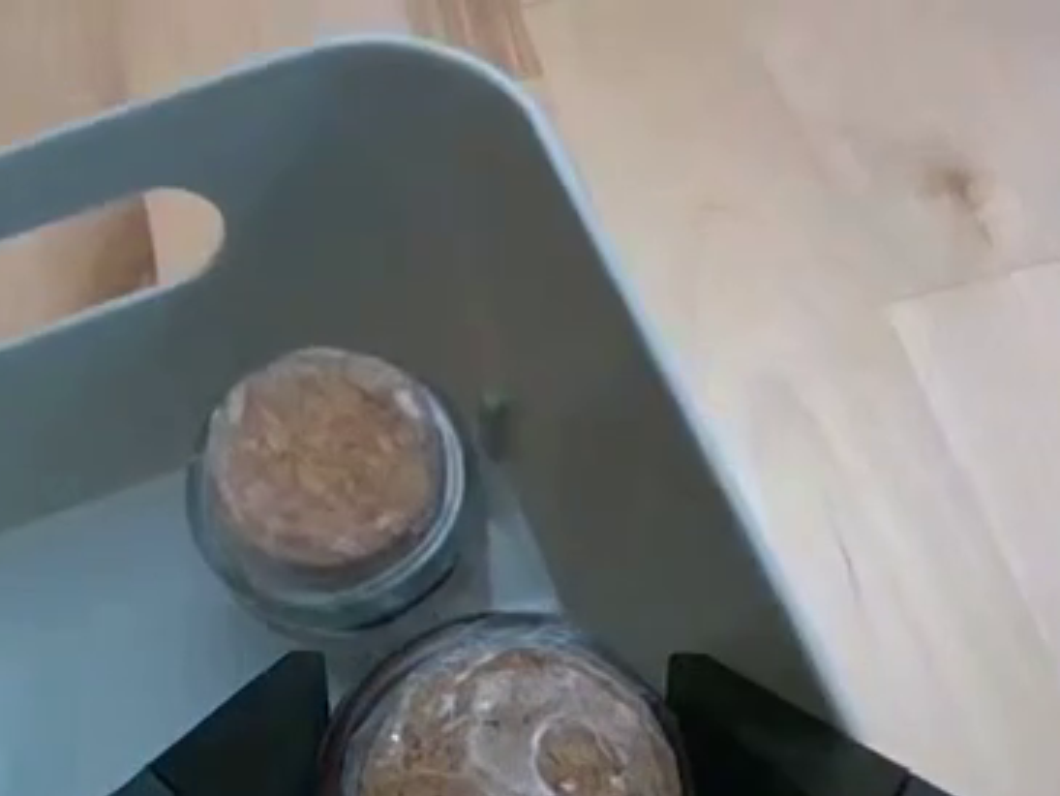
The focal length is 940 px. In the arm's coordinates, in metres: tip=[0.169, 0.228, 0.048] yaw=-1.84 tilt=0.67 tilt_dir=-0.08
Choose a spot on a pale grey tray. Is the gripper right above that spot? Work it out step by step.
Pale grey tray: at (1, 628)
Where the gripper would land: (499, 685)
Offset right in the picture: about -0.099 m
Offset up in the picture: about 0.019 m
Picture right, in the arm's axes = (cos(yaw), sin(yaw)) = (cos(-1.84), sin(-1.84)) = (-0.266, -0.964)
Picture up, in the arm's axes = (-sin(yaw), cos(yaw)) = (0.964, -0.266)
Move = offset right * picture right + offset up * picture up = -0.099 * (-0.266, -0.964) + 0.019 * (0.964, -0.266) = (0.045, 0.090) m
Target = tip + move = (0.169, 0.228) + (0.045, 0.090) = (0.214, 0.318) m
Length of the move = sqrt(0.045^2 + 0.090^2) = 0.101 m
Lined up (within 0.02 m)? 0.101 >= 0.02, so no
